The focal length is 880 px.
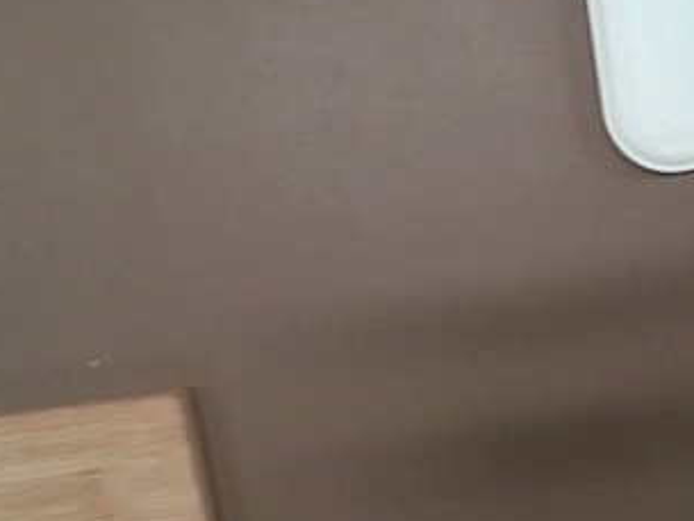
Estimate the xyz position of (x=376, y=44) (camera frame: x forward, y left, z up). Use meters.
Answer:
(0.452, -0.016, 0.108)

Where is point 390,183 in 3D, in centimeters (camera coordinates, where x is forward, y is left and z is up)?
(45.8, -2.3, 3.9)

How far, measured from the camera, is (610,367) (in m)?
0.449

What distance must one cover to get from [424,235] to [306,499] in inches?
6.23

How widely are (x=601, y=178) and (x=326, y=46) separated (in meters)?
0.154

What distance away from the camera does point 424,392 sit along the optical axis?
466 mm

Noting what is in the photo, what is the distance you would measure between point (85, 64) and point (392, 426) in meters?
0.244

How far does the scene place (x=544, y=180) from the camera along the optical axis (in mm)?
445

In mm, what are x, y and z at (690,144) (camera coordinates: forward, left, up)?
(428, -172, 59)

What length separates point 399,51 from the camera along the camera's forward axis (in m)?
0.451

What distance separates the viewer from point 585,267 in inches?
17.55

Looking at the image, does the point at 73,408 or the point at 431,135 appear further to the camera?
the point at 73,408

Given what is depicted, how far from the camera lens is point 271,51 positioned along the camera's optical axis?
46.1cm

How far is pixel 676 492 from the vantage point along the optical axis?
449 millimetres

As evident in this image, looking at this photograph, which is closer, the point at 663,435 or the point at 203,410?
the point at 663,435

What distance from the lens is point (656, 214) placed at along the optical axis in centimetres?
43.8

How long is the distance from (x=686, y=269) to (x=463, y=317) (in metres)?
0.118

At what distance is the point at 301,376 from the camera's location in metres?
0.475

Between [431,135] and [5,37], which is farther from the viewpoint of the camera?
[5,37]

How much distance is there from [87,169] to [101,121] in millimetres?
26

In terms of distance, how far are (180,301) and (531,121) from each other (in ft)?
0.674
